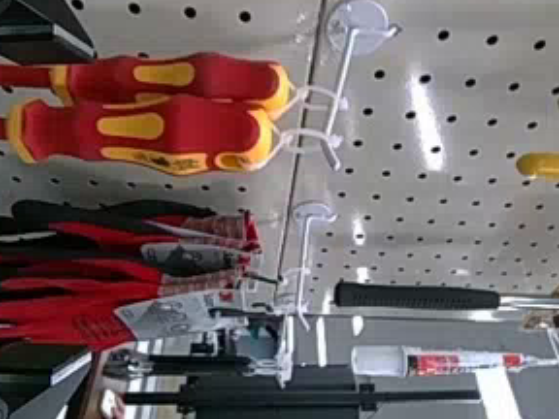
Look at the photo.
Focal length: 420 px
Please compute the straight-line distance between the red-and-yellow screwdriver at 140,132 and the surface at 140,105. Use cm.

1.1 centimetres

Please compute the straight-line distance between the surface at 127,255 and the surface at 266,88. Use cm.

17.6 centimetres

Please compute the straight-line distance between the surface at 177,39 and the surface at 156,317. Use cm.

18.5 centimetres

Please compute the straight-line distance between the surface at 466,354 and the surface at 123,22. Use cm.

48.1 centimetres

Is the red-and-yellow screwdriver at 140,132 nearer than 22 centimetres to the camera or not? (yes/no)

yes

What's nearer the camera in this picture, the surface at 177,39 or the surface at 127,255?

the surface at 177,39

Estimate the camera's range to the surface at 123,22. Use cm.

22.5 centimetres

